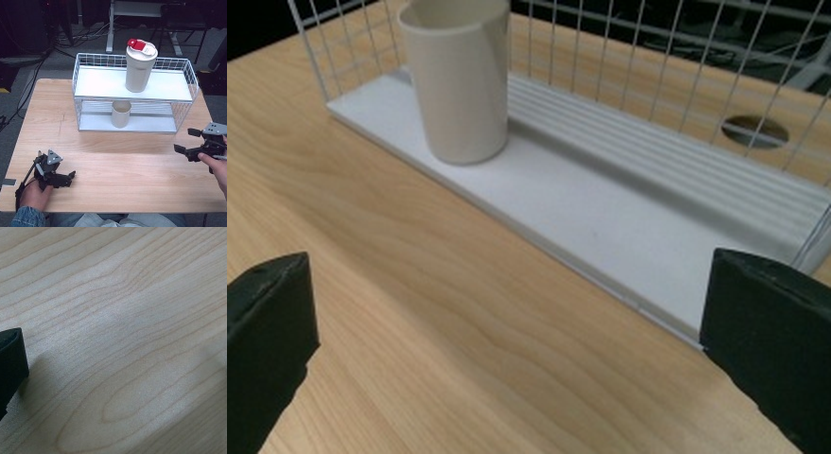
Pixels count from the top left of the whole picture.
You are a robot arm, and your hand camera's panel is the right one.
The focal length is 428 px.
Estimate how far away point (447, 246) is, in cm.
29.4
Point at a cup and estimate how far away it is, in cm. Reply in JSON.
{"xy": [459, 79], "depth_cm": 26.9}
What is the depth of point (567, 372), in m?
0.23
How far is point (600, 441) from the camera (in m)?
0.20
